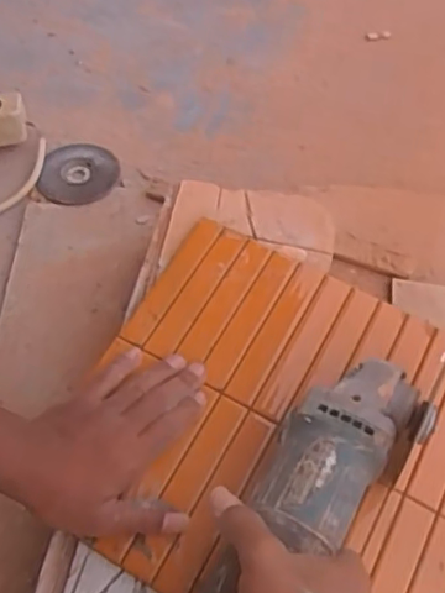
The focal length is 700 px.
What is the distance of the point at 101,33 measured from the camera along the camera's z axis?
949 millimetres

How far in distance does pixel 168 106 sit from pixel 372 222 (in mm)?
297

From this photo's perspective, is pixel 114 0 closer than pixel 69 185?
No

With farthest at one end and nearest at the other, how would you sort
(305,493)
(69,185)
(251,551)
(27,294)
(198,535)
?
(69,185)
(27,294)
(198,535)
(305,493)
(251,551)

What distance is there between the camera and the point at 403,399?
0.511m

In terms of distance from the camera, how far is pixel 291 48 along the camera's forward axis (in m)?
0.978

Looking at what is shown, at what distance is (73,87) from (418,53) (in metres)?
0.476

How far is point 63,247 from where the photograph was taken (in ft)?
2.445

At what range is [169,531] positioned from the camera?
1.632 ft

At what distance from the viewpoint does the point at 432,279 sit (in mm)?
762

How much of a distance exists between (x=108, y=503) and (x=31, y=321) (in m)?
0.272

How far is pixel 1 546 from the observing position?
0.587 metres

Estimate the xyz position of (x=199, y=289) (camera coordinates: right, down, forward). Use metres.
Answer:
(-0.021, -0.006, 0.610)

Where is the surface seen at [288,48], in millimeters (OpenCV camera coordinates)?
(91, -346, 977)

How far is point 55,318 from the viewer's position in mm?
701

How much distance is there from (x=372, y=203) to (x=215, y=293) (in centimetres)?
29.2

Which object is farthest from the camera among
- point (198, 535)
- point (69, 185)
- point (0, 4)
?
point (0, 4)

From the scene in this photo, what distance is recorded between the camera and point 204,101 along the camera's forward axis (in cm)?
89.7

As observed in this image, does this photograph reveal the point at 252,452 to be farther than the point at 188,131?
No

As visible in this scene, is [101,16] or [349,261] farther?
[101,16]

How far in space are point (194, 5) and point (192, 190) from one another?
0.454 m

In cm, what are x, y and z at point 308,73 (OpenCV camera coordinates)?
(11.5, -30.3, 95.6)

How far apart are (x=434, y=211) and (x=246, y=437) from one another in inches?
16.16
